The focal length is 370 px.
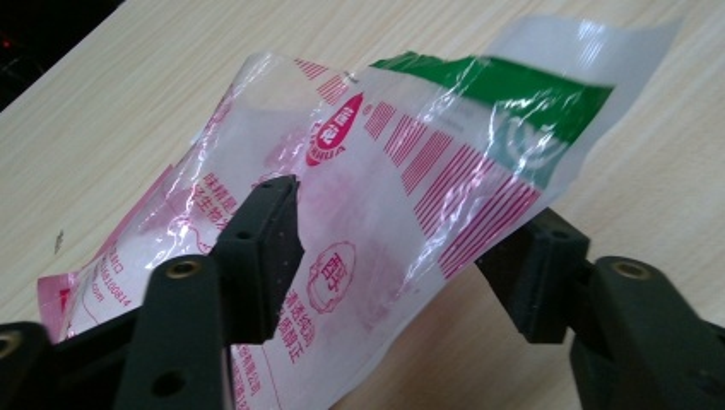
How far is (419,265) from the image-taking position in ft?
0.29

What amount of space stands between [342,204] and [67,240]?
0.683ft

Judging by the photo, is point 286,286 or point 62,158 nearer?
point 286,286

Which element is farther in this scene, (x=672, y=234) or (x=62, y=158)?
(x=62, y=158)

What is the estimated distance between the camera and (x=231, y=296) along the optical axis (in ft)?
0.26

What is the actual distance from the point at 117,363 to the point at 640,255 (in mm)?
139

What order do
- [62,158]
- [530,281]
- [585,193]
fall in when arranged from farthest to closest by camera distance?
[62,158] → [585,193] → [530,281]

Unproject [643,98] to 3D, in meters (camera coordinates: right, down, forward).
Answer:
(0.103, -0.039, 0.133)

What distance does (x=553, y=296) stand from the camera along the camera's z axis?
76 millimetres

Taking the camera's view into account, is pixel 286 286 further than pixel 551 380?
No

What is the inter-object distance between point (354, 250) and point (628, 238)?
0.09 metres

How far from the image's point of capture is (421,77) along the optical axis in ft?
0.35

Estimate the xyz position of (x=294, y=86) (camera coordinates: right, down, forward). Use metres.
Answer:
(-0.023, -0.041, 0.129)

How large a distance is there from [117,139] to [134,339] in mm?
242

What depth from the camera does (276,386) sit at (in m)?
0.10

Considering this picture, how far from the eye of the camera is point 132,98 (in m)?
0.26

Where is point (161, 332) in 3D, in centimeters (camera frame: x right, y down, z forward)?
(-3.1, 2.0, 5.7)

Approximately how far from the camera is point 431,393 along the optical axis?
11.9 centimetres

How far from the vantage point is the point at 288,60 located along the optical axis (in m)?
0.13

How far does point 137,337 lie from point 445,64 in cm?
9.6

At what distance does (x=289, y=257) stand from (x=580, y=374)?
0.07 m

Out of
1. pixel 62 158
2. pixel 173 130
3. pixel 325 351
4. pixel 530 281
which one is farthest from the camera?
pixel 62 158

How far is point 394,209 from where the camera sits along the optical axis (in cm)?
9.7
